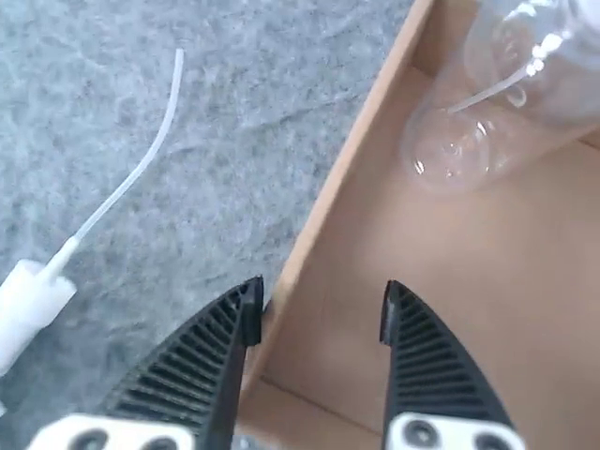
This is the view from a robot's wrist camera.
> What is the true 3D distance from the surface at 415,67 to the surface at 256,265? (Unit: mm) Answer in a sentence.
The surface at 415,67 and the surface at 256,265 are 115 millimeters apart.
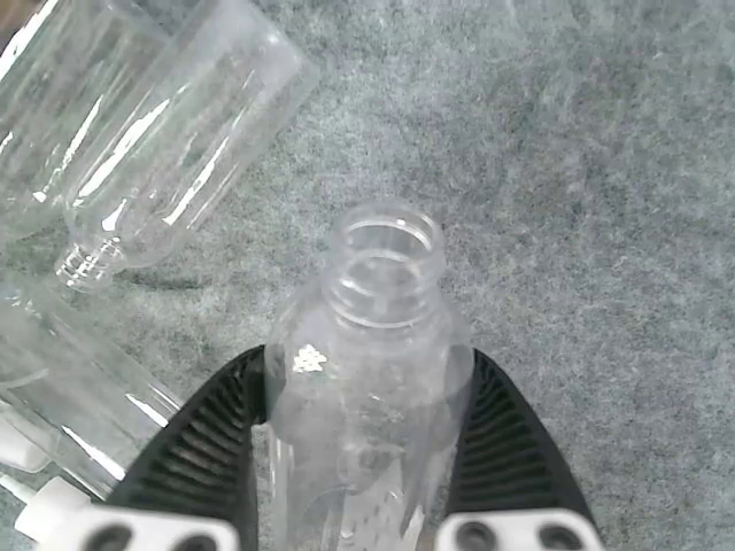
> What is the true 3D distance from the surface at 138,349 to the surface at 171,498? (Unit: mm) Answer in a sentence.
The surface at 138,349 and the surface at 171,498 are 138 millimeters apart.
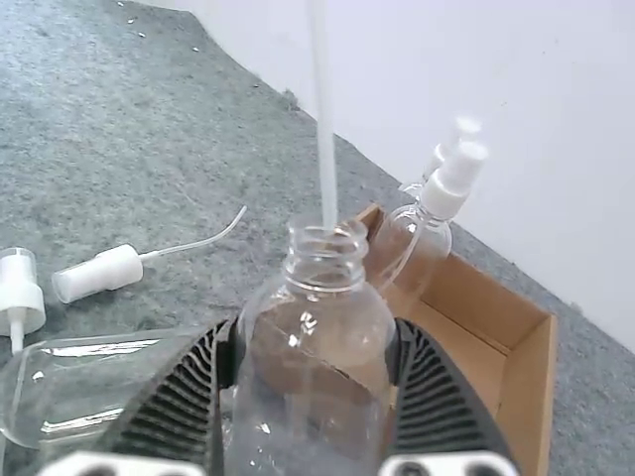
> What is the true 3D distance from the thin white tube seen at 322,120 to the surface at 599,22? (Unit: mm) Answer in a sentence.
The thin white tube seen at 322,120 and the surface at 599,22 are 292 millimeters apart.
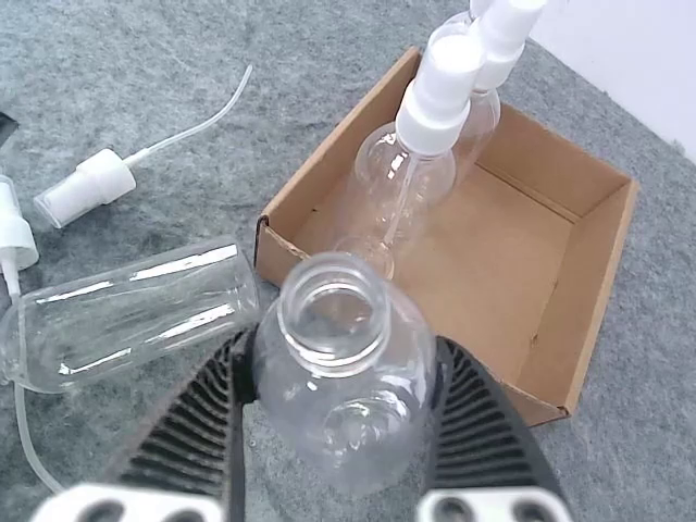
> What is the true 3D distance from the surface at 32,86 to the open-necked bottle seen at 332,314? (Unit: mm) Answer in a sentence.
The surface at 32,86 and the open-necked bottle seen at 332,314 are 274 millimeters apart.
